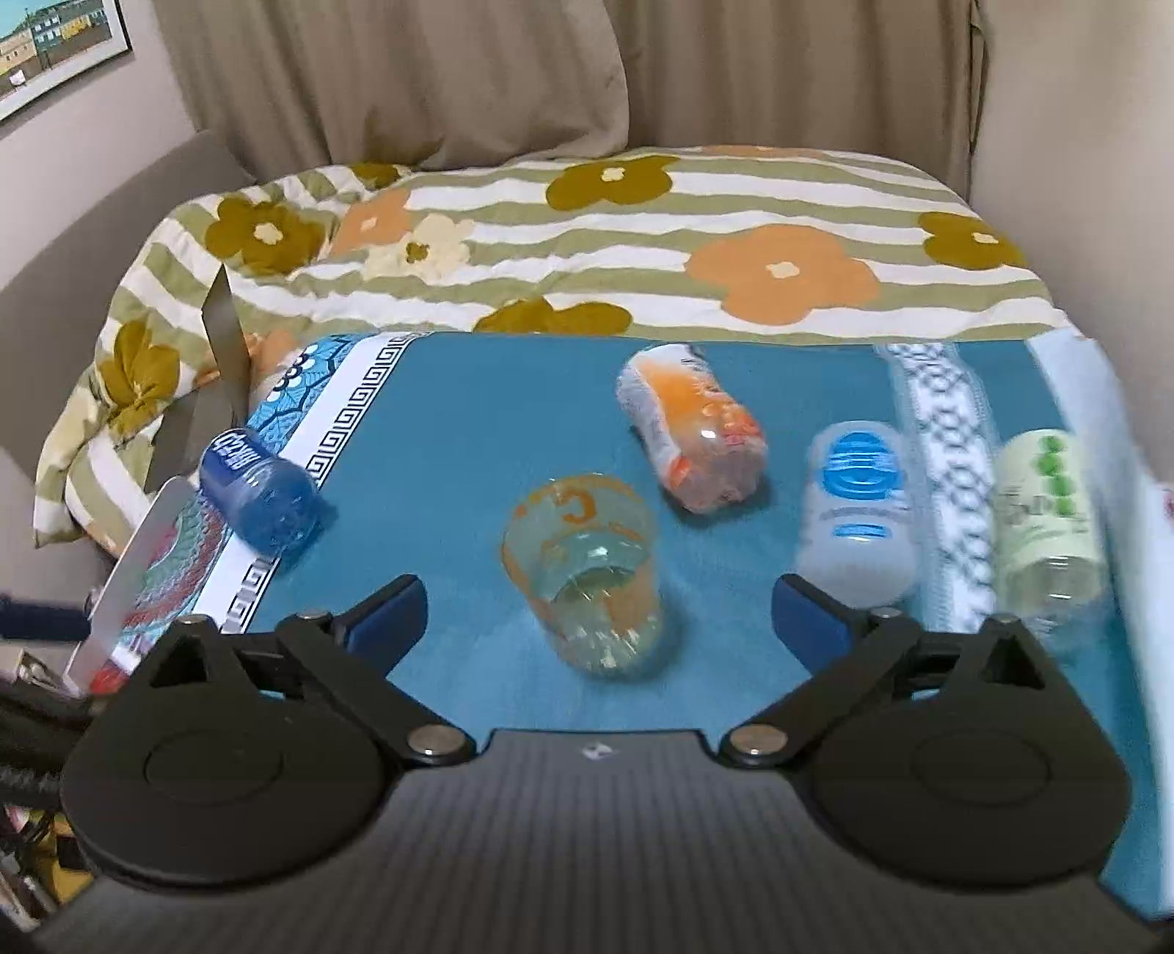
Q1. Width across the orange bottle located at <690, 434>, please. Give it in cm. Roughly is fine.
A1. 6 cm.

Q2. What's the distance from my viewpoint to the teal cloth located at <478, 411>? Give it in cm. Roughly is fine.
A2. 39 cm.

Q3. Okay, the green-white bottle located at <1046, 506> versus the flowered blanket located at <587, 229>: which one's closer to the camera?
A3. The green-white bottle.

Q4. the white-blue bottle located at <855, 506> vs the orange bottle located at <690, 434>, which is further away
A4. The orange bottle.

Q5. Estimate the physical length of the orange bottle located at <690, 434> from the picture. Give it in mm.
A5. 98 mm.

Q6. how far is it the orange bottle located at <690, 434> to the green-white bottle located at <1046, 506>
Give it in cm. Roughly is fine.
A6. 19 cm.

